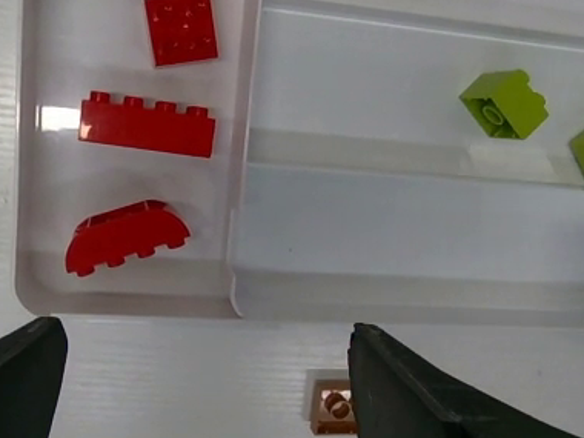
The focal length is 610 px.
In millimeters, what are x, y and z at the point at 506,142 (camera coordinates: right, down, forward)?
(123, -44, 370)

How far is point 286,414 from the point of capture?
367 mm

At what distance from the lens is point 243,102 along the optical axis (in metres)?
0.321

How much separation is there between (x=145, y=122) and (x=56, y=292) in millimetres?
108

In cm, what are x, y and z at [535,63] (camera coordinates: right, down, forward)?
(13.7, -8.7, 36.6)

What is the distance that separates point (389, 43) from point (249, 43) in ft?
0.255

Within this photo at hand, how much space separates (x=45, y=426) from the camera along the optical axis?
129 mm

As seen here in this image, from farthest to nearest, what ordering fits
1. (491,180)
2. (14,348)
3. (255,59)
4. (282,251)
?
(491,180), (282,251), (255,59), (14,348)

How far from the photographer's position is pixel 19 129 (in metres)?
0.282

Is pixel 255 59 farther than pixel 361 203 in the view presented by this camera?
No

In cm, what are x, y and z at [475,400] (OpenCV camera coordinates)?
(2.8, 2.8, 9.5)

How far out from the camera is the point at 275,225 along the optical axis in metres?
0.340

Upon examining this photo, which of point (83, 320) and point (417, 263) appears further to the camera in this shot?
point (417, 263)

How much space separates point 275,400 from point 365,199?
0.434 feet

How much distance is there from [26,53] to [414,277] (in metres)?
0.247

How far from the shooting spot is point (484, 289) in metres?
0.385

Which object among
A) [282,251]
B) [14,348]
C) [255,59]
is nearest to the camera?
[14,348]

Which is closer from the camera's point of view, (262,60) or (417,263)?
(262,60)

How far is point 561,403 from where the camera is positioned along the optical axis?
1.387 feet

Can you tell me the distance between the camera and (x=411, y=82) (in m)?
0.347

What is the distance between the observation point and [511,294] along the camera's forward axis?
1.285ft

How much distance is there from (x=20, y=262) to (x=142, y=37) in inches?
5.20

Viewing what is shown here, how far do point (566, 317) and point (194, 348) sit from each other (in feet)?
0.793
